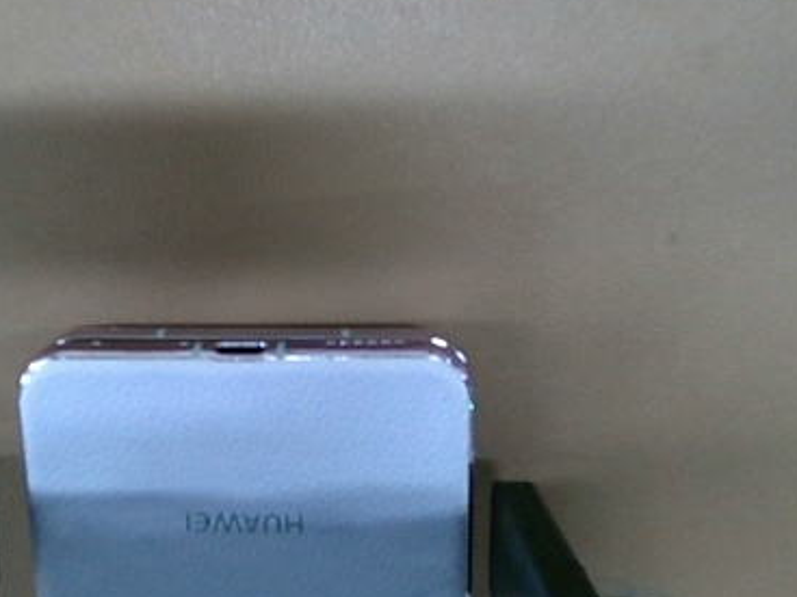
- Quick one: lateral offset from the jaws to the pale lilac-white phone near (x=250, y=489)?
- 0.3 cm to the right
- How far does the camera sit from the pale lilac-white phone near (x=250, y=489)?
a. 28.3 cm
b. 58.8 cm
c. 13.6 cm
d. 6.5 cm
- c
- From the camera's perspective on the wrist, up or down to point at the pale lilac-white phone near (x=250, y=489)?
a. up
b. down
- a
